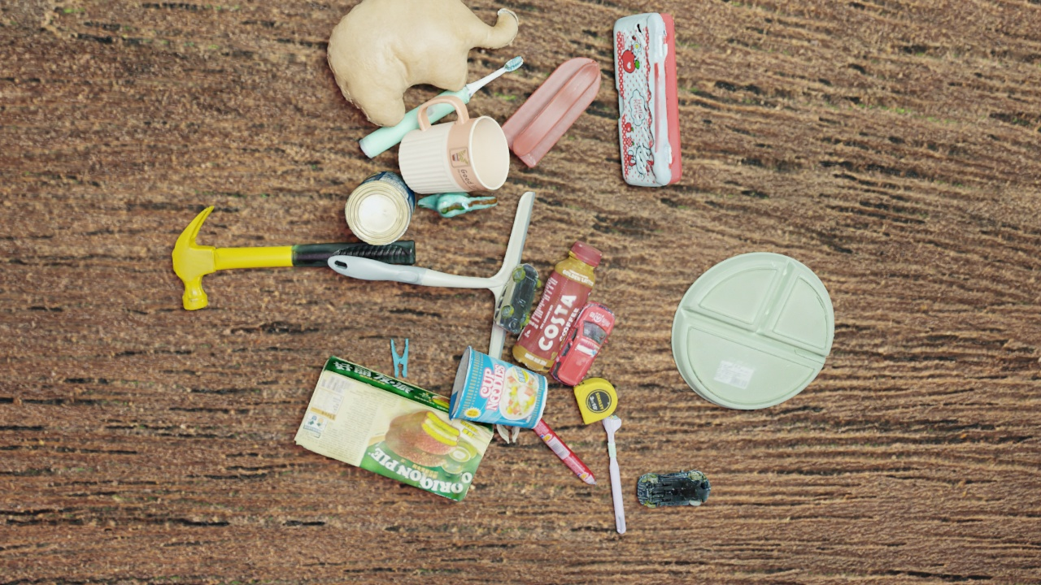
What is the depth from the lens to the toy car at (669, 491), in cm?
107.1
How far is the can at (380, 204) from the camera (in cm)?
89.6
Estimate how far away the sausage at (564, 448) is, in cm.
104.9
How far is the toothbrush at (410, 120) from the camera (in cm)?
91.1
